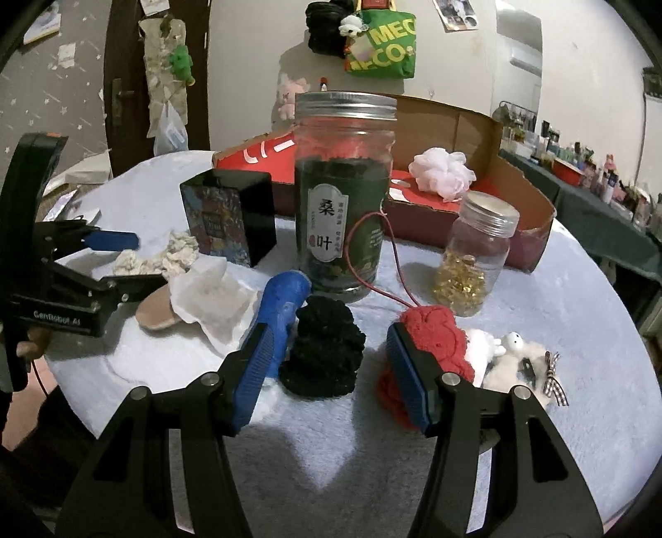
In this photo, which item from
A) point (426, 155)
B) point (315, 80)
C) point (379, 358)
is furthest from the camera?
point (315, 80)

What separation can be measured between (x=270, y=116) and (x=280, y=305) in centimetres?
155.9

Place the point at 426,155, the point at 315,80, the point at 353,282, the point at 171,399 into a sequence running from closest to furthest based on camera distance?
the point at 171,399 → the point at 353,282 → the point at 426,155 → the point at 315,80

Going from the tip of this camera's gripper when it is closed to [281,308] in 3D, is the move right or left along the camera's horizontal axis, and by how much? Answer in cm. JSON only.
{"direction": "left", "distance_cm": 2.7}

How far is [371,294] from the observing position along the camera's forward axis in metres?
0.17

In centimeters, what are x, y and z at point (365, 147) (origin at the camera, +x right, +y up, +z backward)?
(1.8, 5.6, -11.5)

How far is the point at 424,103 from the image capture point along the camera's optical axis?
1.149ft

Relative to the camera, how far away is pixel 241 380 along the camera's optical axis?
0.07 meters

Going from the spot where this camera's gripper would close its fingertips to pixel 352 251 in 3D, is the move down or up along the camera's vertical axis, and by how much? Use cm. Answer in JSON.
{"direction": "up", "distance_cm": 4.3}

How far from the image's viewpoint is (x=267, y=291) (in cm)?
15.3

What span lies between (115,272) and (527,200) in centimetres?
39.9

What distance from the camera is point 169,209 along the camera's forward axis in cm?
27.7

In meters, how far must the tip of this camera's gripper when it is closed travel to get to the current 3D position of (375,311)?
0.04

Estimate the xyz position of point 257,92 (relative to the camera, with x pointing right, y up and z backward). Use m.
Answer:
(-0.441, 1.058, -1.271)

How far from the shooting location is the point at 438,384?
7.0 cm

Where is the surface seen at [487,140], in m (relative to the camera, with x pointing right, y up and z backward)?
(0.274, 0.214, -0.343)

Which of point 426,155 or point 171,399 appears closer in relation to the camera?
point 171,399

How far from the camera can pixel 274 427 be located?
9.8 centimetres

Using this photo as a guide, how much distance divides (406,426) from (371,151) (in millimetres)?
132

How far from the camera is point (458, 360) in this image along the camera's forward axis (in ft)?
0.31

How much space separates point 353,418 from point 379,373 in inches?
1.15

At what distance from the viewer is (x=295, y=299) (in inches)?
5.84

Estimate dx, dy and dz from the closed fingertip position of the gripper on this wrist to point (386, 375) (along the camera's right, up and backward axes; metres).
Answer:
(0.025, -0.015, 0.020)

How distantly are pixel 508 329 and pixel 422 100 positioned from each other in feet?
1.26

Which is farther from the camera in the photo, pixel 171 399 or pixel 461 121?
pixel 461 121

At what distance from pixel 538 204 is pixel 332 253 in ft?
0.73

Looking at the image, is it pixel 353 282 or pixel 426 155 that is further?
pixel 426 155
